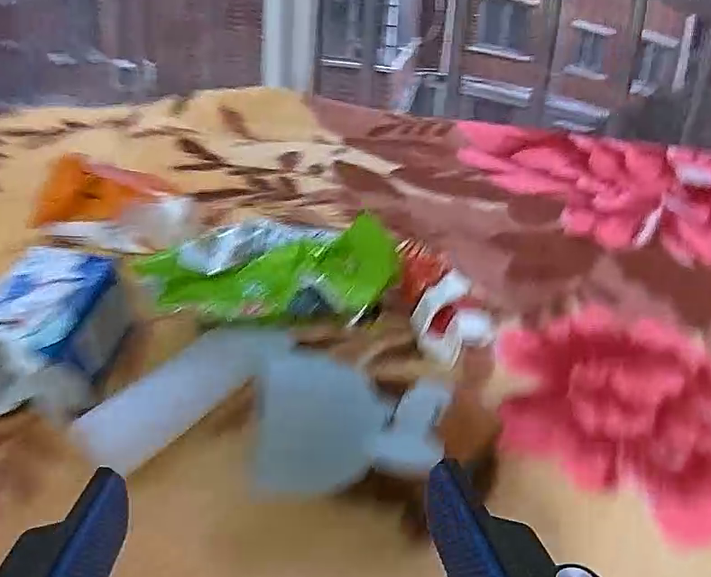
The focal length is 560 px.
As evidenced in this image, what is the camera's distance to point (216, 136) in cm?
51.9

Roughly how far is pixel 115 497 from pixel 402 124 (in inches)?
21.09

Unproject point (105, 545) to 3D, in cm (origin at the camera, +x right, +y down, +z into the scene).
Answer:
(-4.7, 4.9, 8.9)

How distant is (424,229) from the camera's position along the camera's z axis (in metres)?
0.416

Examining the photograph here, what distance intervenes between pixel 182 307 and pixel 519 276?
23.4 centimetres

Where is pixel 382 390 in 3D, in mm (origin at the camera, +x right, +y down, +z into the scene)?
(14, 51, 276)

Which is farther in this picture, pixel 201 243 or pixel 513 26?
pixel 513 26

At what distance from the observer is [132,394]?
0.234 metres

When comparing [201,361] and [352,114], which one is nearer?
[201,361]

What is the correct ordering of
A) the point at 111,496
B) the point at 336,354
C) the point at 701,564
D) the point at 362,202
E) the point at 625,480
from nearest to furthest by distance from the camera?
1. the point at 111,496
2. the point at 701,564
3. the point at 625,480
4. the point at 336,354
5. the point at 362,202

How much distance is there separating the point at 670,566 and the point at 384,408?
0.158 metres

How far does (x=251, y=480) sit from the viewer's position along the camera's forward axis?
227 mm

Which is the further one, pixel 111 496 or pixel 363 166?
pixel 363 166

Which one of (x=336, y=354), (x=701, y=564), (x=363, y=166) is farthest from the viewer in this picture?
(x=363, y=166)

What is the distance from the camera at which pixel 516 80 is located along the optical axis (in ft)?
2.113

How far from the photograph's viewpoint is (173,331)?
29.4 cm

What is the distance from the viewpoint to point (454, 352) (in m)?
0.284

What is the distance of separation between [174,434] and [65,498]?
0.058 metres

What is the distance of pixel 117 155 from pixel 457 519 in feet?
1.571

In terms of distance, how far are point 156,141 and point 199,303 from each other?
313 millimetres

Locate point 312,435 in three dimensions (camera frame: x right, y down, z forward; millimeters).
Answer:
(-15, 55, 200)

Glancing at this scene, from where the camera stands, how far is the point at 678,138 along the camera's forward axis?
0.632 meters

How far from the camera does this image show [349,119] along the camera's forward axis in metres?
0.570
